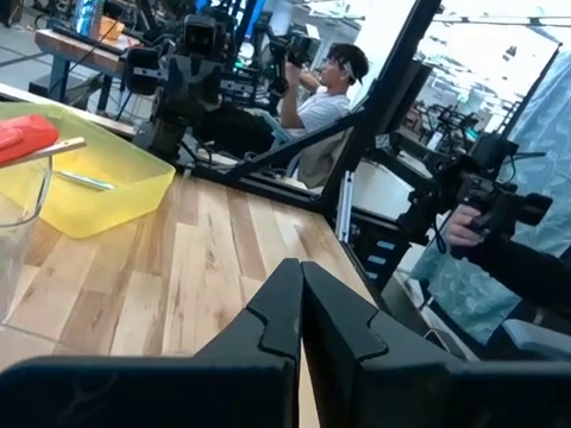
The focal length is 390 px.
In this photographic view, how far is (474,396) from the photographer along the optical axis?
1.39 inches

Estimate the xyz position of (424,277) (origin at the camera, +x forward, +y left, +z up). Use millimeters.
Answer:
(3339, -1172, -543)

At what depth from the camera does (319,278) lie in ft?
0.303

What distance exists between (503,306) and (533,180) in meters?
0.851

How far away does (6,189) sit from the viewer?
479 mm

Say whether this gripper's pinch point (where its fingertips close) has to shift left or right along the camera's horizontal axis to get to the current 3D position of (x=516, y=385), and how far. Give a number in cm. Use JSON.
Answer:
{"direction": "right", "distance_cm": 1.7}

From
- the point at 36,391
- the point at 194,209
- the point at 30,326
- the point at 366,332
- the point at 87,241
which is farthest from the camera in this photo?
the point at 194,209

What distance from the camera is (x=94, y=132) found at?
62.4 cm

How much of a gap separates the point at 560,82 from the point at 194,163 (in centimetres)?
232.0

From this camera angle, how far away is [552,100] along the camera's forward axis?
2.238 metres

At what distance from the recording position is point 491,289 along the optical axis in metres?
2.677

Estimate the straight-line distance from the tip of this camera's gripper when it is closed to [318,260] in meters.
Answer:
0.573

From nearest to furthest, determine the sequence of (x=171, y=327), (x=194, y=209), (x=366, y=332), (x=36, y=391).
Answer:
(x=36, y=391) < (x=366, y=332) < (x=171, y=327) < (x=194, y=209)

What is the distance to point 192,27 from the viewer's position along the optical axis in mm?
568

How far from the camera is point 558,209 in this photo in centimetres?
215.0

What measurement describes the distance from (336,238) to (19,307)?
589 mm

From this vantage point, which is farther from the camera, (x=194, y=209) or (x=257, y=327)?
(x=194, y=209)

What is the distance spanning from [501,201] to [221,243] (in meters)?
0.474

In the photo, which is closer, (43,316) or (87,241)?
(43,316)

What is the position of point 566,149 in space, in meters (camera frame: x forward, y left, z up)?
(2.138, -1.503, 0.347)

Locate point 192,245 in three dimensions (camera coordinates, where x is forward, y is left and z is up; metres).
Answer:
(0.556, 0.137, -0.046)

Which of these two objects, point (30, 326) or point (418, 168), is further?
point (418, 168)

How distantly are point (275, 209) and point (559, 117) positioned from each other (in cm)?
211.2

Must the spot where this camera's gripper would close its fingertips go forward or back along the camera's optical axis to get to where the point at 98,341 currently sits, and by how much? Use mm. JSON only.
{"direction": "forward", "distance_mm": 234}

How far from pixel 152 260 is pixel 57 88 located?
188.3cm

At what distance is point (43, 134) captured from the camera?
384 millimetres

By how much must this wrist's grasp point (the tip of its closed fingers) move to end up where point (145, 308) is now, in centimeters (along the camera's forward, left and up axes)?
(29.7, 15.5, -8.2)
